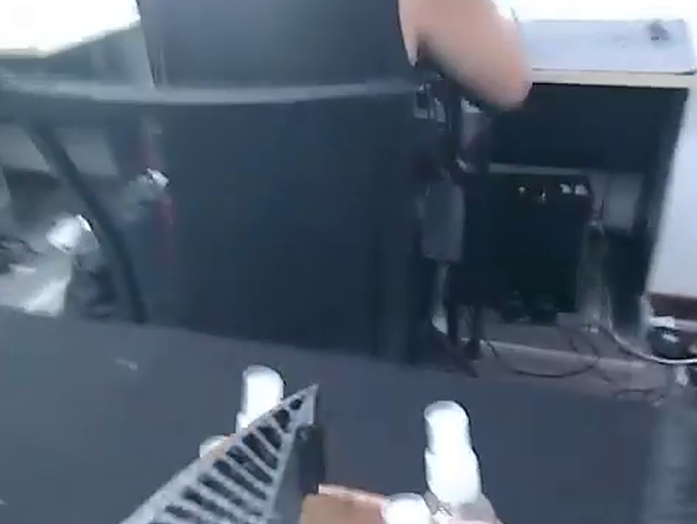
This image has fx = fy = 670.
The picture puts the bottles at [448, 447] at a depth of 29 cm.
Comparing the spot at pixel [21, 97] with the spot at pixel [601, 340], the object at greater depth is the spot at pixel [601, 340].
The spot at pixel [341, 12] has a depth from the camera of 68 cm.
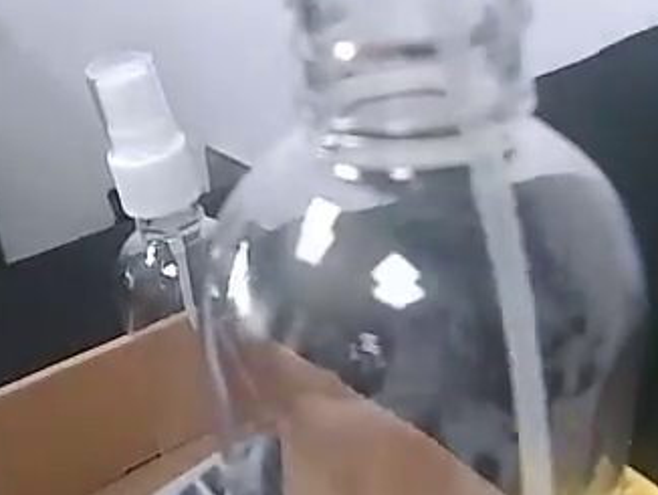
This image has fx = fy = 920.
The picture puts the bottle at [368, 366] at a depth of 9 cm.
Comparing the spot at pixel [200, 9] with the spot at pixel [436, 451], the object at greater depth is the spot at pixel [200, 9].
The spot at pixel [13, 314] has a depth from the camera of 47 cm.
